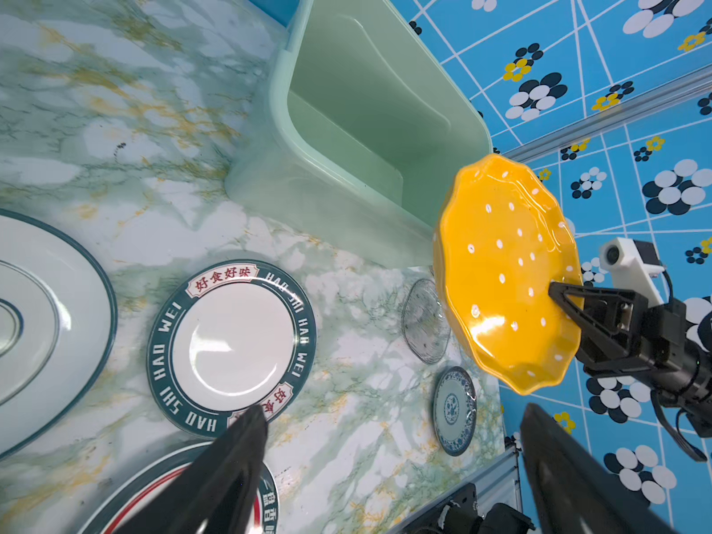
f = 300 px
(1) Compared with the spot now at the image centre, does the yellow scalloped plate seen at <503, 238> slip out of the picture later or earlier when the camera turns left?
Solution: earlier
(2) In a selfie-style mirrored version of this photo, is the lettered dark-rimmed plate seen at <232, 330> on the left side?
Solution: no
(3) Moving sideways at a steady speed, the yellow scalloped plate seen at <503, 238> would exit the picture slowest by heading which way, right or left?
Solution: left
